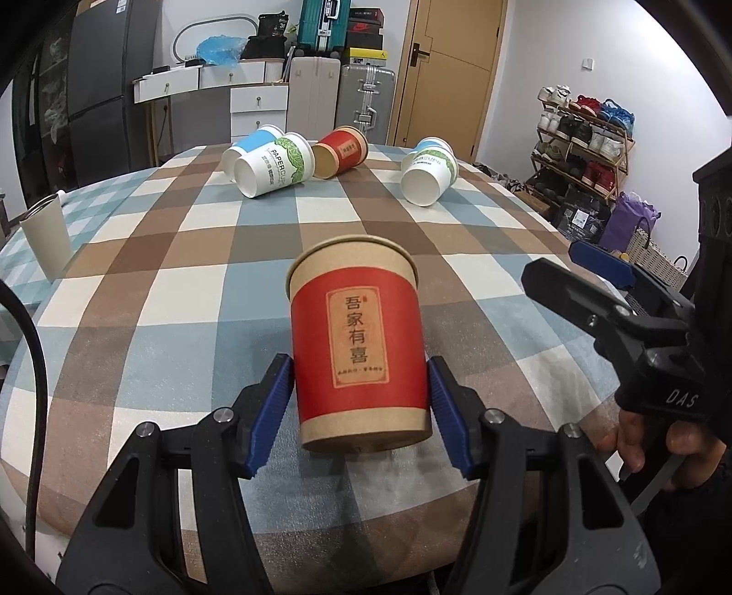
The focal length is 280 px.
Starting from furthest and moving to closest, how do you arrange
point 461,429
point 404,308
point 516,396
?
point 516,396 → point 404,308 → point 461,429

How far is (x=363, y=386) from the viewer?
3.60 inches

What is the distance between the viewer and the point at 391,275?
0.378 ft

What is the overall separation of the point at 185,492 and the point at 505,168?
3.042 m

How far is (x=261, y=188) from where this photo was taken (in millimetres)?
313

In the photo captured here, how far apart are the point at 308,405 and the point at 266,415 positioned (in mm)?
20

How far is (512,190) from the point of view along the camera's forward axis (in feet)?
6.292

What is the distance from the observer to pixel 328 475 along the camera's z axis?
4.56 inches

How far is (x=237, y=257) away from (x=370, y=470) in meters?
0.201

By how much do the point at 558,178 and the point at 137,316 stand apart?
7.551ft

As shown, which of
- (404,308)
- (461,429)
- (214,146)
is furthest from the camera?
(214,146)

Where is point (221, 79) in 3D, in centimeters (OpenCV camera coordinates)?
(-87.0, -133.7, 122.4)

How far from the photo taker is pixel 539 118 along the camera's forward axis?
181.0cm

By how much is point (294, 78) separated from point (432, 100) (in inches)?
57.36

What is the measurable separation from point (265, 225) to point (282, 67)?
5.820ft

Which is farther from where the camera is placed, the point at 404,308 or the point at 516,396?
the point at 516,396

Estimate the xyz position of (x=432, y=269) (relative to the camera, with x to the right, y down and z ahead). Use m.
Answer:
(0.067, -0.022, 0.256)

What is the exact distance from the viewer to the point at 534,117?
1.857m

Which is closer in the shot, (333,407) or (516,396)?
(333,407)

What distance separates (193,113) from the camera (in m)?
1.681

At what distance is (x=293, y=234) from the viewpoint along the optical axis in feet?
0.895

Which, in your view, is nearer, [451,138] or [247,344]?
[247,344]

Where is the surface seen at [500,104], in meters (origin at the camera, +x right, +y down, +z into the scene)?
(1.507, -2.022, 2.240)
